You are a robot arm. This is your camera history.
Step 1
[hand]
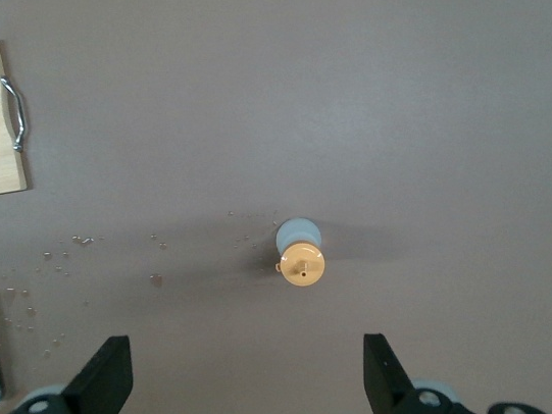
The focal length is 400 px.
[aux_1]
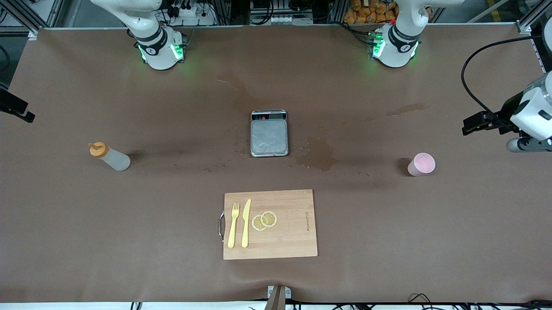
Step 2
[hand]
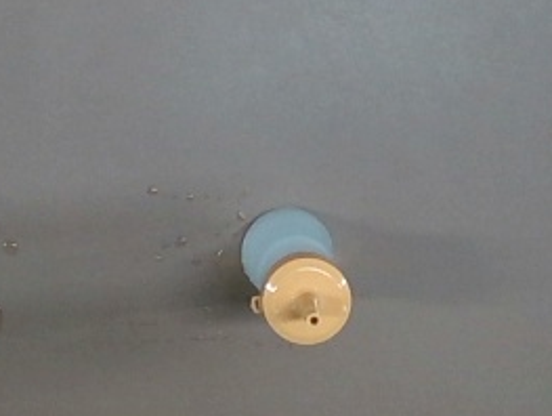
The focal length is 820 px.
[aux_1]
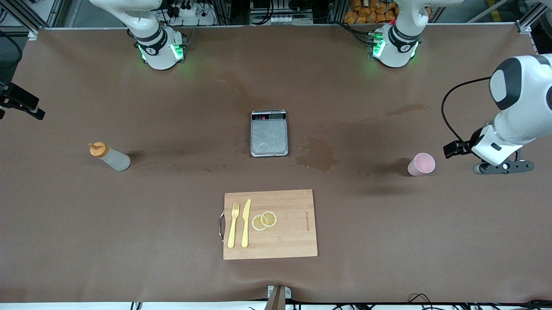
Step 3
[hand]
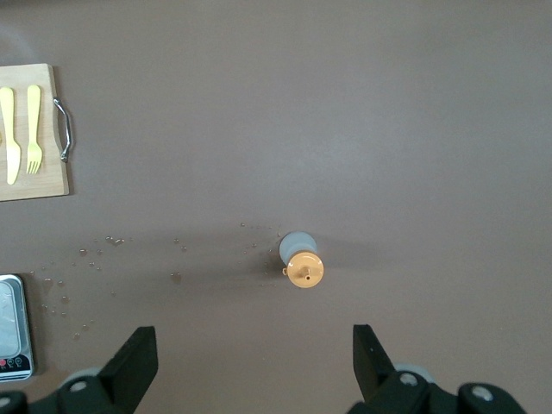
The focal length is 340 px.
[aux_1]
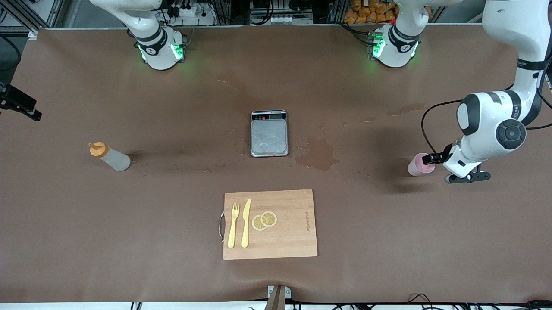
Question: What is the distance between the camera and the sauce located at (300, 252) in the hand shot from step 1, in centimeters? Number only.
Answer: 46.8

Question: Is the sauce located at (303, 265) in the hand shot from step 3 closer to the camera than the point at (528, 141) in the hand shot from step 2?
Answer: yes

